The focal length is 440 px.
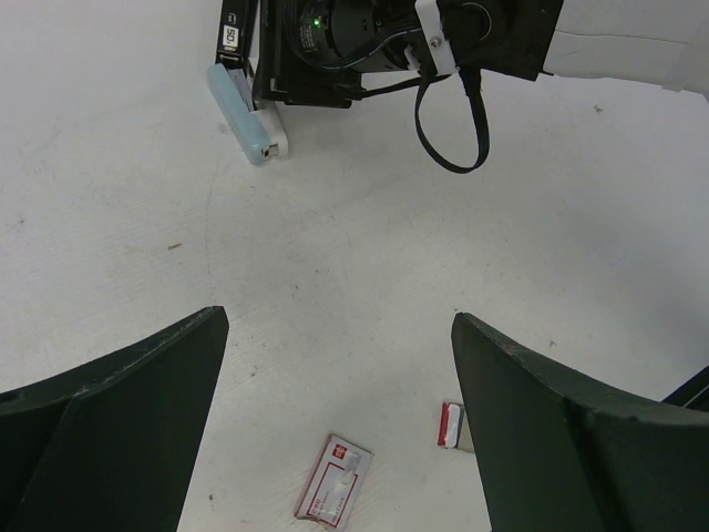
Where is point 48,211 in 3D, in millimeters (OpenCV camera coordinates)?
(-260, -51, 368)

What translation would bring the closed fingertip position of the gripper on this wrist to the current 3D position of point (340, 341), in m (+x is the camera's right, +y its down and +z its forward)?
(-0.005, 0.047, 0.243)

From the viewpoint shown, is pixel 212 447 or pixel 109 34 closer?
pixel 212 447

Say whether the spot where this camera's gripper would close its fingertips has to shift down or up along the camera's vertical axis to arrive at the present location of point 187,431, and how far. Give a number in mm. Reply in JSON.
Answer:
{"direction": "down", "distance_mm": 27}

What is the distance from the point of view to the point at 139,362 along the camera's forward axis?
95 millimetres

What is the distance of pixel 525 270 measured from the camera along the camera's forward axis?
1.491 feet

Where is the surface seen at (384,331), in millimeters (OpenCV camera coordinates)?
(30, 56, 404)

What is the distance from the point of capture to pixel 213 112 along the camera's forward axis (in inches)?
16.83

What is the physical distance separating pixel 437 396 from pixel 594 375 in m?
0.17

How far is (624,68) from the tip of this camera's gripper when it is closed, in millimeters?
181

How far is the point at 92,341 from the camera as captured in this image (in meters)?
0.35

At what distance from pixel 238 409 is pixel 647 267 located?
0.47 metres

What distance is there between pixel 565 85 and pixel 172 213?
491mm

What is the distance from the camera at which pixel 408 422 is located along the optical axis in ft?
1.26

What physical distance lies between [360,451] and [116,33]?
1.506 feet

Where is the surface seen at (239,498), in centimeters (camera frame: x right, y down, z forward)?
(-8.9, 17.9, 34.1)

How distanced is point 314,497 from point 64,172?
0.35 meters

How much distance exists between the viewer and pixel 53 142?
385 mm

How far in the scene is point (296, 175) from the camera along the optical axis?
1.404ft

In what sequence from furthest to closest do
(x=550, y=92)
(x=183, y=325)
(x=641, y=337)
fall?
(x=550, y=92) > (x=641, y=337) > (x=183, y=325)

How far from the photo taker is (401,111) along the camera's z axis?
477mm

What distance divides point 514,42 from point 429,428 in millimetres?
308

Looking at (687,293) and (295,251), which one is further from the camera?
(687,293)

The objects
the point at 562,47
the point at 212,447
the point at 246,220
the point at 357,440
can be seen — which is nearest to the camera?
the point at 562,47

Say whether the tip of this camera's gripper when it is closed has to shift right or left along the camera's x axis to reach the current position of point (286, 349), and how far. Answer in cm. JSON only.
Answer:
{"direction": "left", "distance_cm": 5.2}

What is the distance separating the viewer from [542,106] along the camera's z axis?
1.718ft

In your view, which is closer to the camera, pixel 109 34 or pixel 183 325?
pixel 183 325
